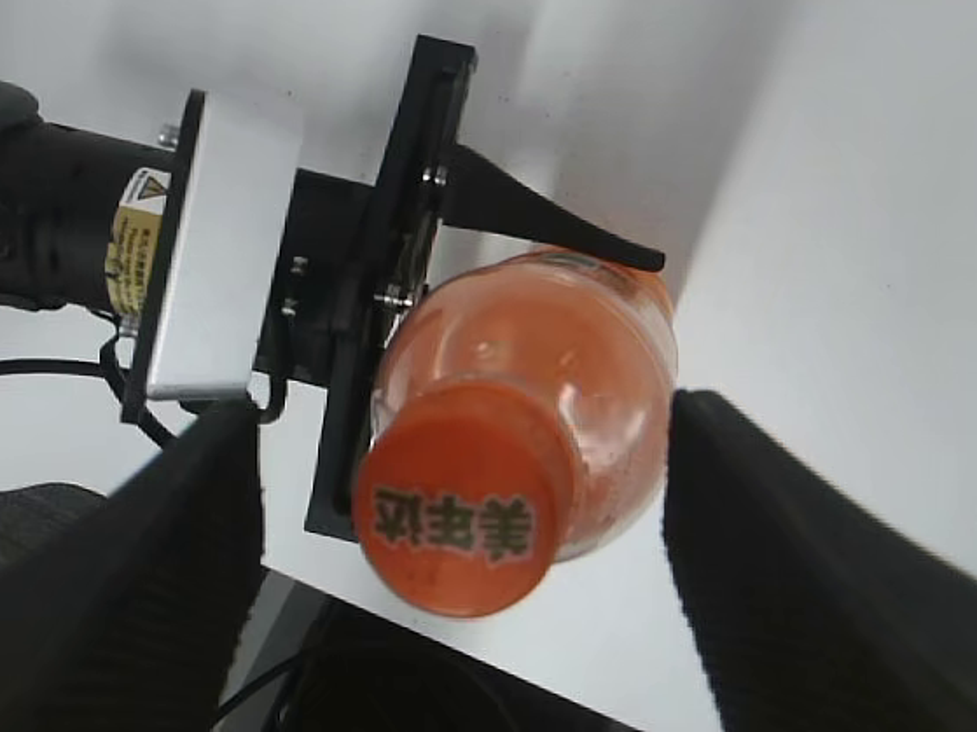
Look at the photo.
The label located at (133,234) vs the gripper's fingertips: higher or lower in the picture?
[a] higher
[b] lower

a

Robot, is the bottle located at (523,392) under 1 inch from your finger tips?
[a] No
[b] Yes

b

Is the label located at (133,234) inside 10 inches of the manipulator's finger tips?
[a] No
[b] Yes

b

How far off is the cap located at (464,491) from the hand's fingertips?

0.3 inches.

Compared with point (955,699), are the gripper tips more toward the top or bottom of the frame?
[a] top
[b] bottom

a

